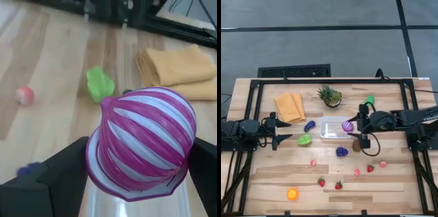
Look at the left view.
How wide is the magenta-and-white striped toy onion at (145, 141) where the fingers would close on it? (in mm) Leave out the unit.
46
